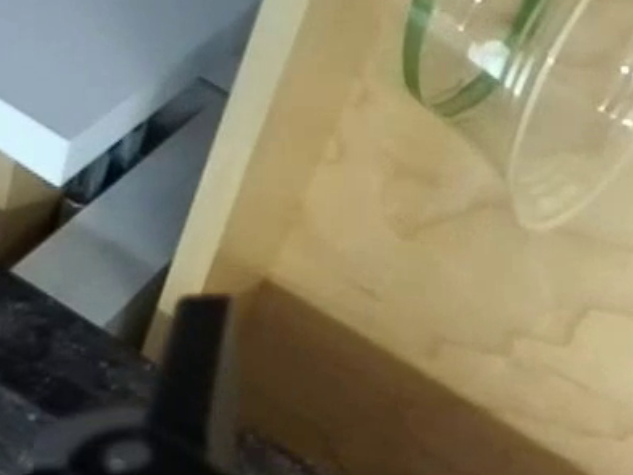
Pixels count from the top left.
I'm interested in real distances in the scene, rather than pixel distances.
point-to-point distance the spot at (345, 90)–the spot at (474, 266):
84 mm
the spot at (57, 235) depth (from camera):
408 mm
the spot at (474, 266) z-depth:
442 mm
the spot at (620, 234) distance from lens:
409 mm
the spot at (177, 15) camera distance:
420 mm
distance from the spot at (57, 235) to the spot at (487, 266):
156 mm
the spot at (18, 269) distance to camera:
397 mm
